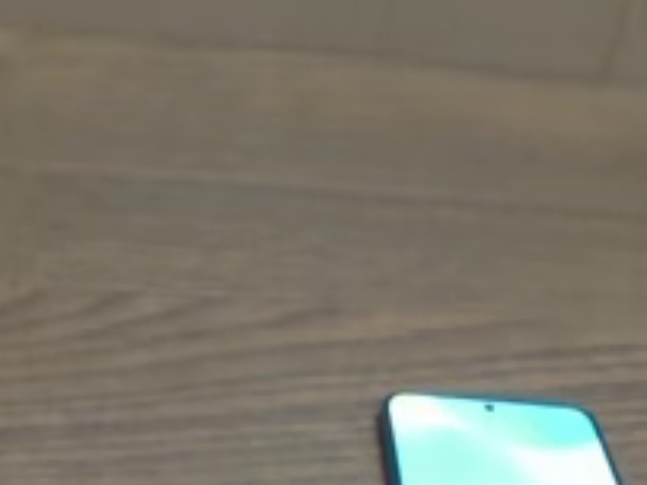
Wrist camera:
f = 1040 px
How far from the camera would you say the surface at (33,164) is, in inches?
18.2 in.
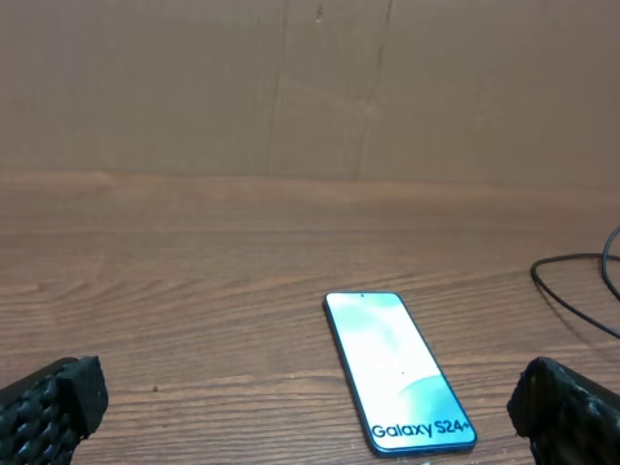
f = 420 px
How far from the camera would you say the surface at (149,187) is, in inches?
21.1 in.
